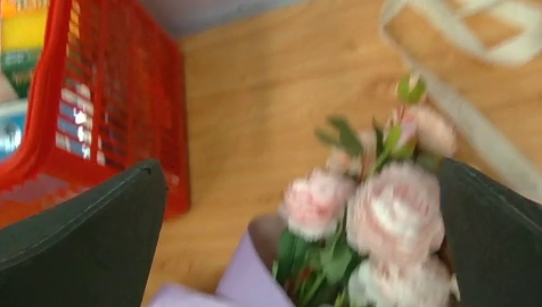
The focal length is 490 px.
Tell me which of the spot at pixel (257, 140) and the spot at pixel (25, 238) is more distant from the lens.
The spot at pixel (257, 140).
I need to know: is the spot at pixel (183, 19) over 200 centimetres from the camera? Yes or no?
No.
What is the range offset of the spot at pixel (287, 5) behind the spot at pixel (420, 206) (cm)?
30.1 centimetres.
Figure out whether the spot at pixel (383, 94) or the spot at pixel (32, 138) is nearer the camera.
The spot at pixel (32, 138).
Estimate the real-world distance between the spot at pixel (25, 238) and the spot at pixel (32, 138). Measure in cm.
32.7 centimetres.
